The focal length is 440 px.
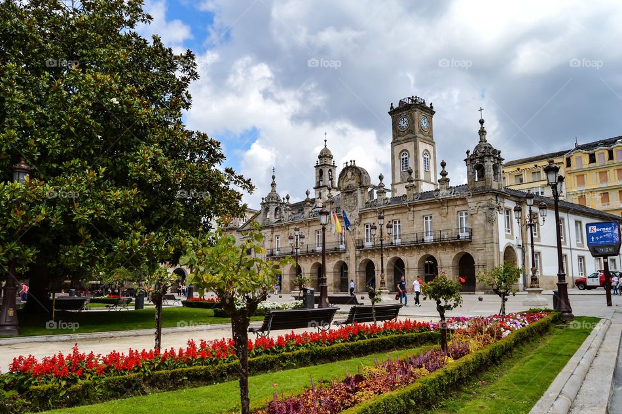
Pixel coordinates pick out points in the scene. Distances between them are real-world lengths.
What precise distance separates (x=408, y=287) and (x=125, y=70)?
32108 millimetres

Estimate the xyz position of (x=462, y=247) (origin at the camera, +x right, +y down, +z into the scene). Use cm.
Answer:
(1260, 335, 3632)

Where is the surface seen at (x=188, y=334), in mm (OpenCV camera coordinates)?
(-3671, 3830, 13148)

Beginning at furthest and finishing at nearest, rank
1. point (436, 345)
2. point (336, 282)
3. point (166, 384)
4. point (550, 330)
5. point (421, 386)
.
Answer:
point (336, 282) → point (550, 330) → point (436, 345) → point (166, 384) → point (421, 386)

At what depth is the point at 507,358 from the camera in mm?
8357

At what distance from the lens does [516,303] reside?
922 inches

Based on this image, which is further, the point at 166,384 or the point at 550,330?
the point at 550,330

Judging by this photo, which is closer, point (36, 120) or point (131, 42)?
point (36, 120)

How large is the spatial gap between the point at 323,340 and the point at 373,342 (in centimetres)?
133

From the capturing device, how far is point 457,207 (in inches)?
1468

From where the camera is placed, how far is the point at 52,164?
12.2m

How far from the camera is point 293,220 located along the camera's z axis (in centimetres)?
5434

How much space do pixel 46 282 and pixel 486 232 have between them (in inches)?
1182

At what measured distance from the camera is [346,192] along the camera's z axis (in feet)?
154

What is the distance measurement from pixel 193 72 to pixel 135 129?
447 centimetres

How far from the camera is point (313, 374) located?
7433 mm

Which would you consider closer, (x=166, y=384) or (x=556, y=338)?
(x=166, y=384)

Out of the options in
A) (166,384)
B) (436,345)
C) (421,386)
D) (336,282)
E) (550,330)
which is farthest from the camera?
(336,282)

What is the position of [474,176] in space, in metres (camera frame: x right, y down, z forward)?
(13.60, -2.53, 36.39)

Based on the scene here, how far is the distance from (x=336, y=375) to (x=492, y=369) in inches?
107

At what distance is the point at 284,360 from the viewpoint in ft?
26.2

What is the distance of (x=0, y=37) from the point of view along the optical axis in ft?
44.4

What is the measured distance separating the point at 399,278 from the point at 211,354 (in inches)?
1472
